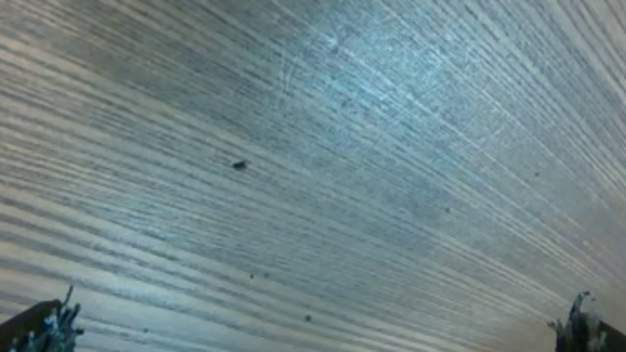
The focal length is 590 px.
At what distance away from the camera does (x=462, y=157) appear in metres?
0.20

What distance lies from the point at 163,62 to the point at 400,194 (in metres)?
0.10

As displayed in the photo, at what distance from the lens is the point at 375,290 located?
22.8 centimetres

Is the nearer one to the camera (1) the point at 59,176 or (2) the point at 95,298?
(1) the point at 59,176

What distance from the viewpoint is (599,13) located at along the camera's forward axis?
18.2cm

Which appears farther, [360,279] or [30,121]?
[360,279]

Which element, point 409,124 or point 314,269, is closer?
point 409,124

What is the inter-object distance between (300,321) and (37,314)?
0.461 ft

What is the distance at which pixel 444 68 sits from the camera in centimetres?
16.9

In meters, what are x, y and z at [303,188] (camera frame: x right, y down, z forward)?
(-0.003, 0.004, 0.177)

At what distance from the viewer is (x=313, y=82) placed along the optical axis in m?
0.15

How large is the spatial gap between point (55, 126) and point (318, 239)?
0.09 meters

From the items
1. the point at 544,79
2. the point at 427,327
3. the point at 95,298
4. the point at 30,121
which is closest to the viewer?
the point at 30,121

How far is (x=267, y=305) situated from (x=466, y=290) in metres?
0.10

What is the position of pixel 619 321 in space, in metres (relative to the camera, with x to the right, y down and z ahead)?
(0.189, 0.089, 0.366)

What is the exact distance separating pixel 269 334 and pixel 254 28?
0.12 metres

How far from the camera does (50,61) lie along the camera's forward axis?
0.399 ft

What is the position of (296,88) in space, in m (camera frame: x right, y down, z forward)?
(-0.004, -0.023, 0.152)

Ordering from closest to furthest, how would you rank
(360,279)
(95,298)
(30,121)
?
(30,121) → (95,298) → (360,279)

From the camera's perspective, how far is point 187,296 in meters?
0.19

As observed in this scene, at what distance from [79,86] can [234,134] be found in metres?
0.04

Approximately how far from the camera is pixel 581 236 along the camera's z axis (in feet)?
0.89

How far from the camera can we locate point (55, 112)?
0.424 ft
